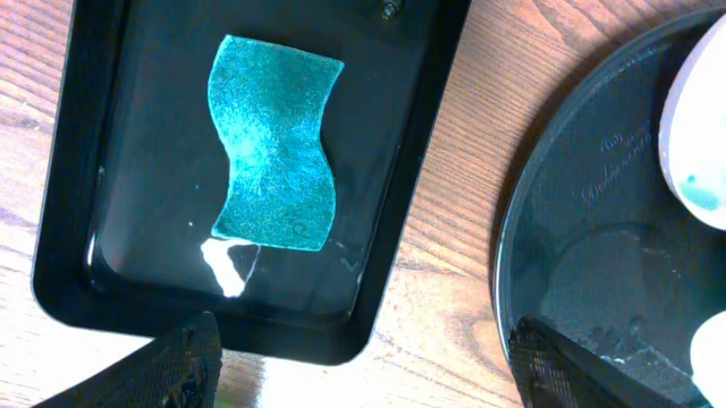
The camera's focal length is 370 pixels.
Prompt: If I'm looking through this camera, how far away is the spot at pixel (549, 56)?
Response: Roughly 25.8 centimetres.

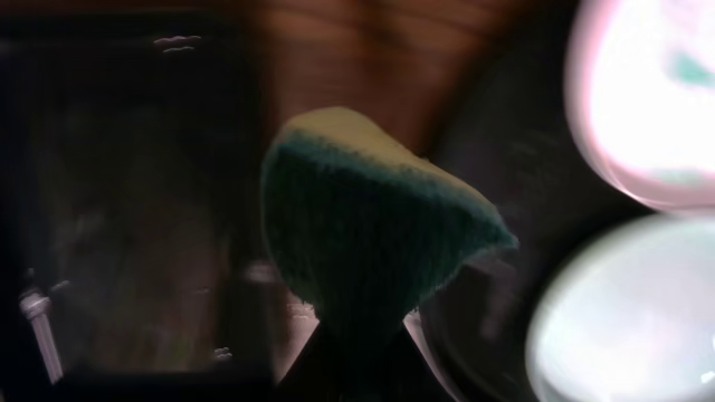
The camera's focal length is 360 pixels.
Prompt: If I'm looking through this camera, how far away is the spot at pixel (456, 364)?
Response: Roughly 27.2 centimetres.

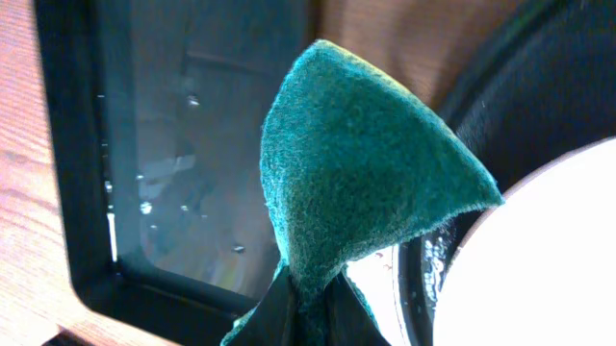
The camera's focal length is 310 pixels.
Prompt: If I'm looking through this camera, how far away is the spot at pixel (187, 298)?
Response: Roughly 26.3 centimetres.

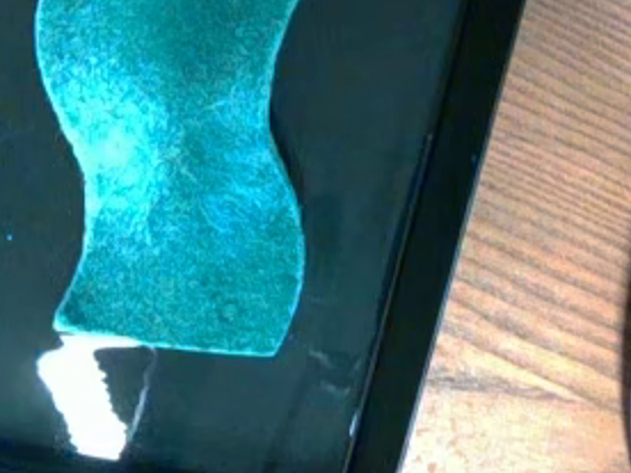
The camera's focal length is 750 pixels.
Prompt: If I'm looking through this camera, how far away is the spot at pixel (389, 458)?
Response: Roughly 22.8 centimetres.

